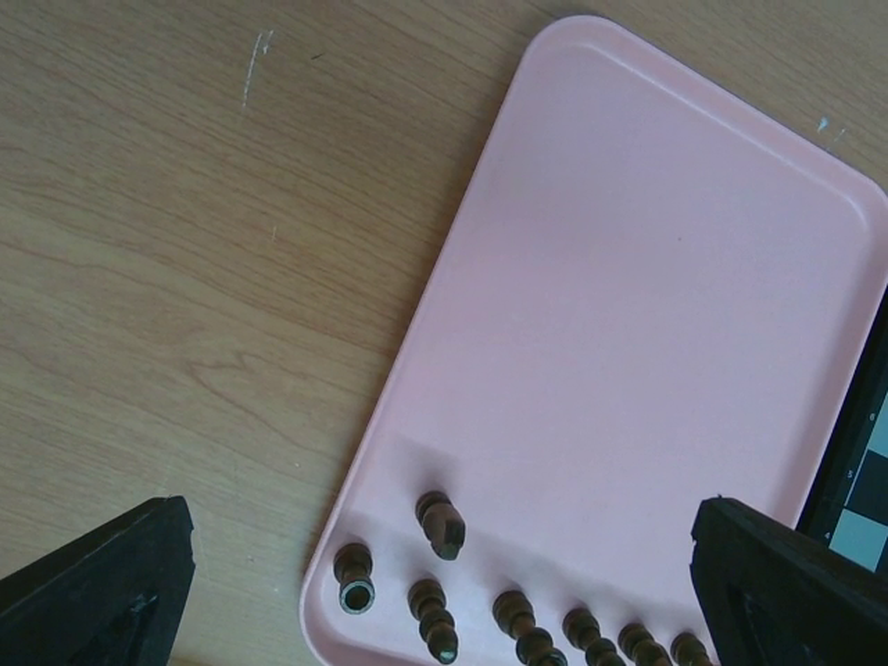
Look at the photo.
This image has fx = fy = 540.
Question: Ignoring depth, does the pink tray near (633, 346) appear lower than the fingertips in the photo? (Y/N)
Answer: N.

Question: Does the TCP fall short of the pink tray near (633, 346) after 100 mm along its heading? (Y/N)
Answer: Y.

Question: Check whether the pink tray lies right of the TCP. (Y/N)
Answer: Y.

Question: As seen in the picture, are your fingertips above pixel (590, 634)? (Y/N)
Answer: Y.

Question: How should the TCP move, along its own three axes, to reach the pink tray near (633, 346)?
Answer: Right: 92 mm, down: 43 mm, forward: 164 mm.

